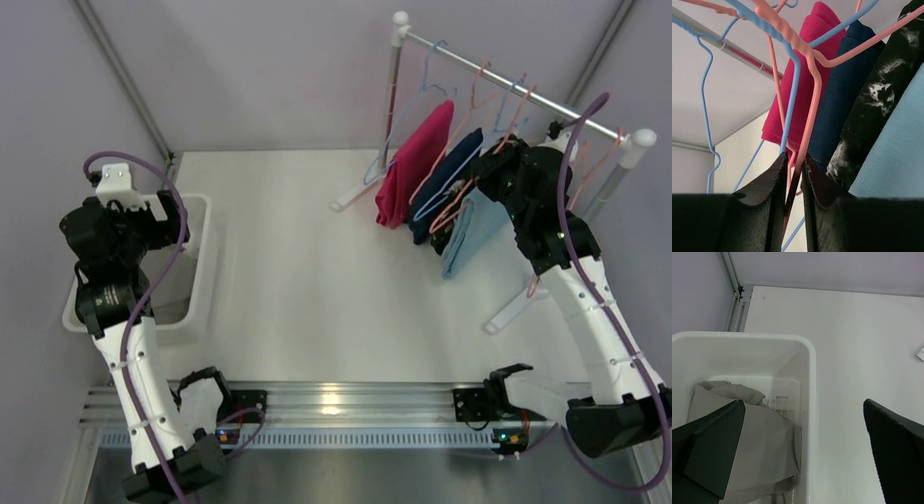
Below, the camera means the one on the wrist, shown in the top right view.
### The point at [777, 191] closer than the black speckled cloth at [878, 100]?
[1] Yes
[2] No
1

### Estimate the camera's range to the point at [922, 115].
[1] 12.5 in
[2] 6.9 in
2

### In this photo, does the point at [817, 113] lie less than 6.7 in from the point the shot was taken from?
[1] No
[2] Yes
1

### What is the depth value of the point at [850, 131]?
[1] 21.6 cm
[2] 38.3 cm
1

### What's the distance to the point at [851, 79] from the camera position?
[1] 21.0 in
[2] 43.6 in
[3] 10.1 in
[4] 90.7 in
3

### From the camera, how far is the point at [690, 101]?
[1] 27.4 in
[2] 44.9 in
1

